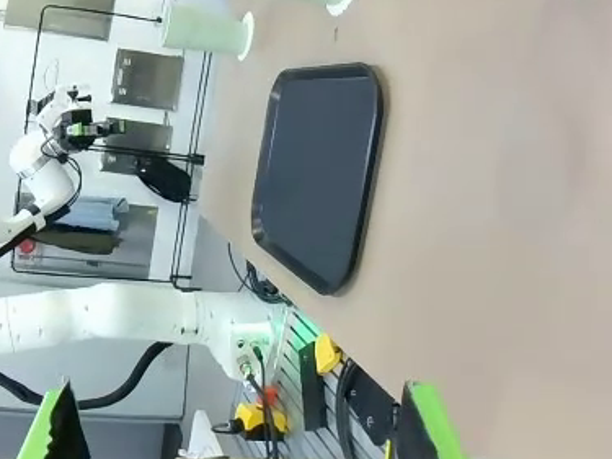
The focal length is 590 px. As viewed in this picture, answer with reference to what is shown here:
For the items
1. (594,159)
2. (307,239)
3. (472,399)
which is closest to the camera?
(594,159)

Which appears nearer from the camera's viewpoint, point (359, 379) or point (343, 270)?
point (343, 270)

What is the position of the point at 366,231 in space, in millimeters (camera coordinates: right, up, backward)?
(64, -2, -623)

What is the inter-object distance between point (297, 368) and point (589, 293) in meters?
0.782

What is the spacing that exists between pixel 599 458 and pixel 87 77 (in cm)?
429.9

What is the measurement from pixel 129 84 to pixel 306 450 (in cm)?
365.4

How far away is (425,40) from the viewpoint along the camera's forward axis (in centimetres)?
54.6

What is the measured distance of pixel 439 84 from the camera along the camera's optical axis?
1.704 feet

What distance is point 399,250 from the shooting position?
56.1 cm

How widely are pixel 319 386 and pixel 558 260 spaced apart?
2.185ft

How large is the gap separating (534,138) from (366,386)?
1.729 feet

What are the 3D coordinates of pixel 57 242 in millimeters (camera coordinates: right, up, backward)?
(-1772, -93, -3990)

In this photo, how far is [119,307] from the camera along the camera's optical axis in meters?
1.046

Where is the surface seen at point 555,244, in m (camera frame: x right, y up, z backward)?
(0.171, -0.010, -0.382)

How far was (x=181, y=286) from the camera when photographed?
4556mm

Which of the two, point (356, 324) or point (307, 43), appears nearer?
point (356, 324)

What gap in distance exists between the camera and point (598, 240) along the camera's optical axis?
347mm

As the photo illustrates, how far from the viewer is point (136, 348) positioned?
4.590 meters

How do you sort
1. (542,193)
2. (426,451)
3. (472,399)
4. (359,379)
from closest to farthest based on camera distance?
(426,451) < (542,193) < (472,399) < (359,379)

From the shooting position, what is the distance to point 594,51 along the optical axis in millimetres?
355

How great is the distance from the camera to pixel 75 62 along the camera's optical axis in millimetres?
3982

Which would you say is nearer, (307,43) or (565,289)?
(565,289)

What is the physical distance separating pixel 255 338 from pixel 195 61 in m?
3.497
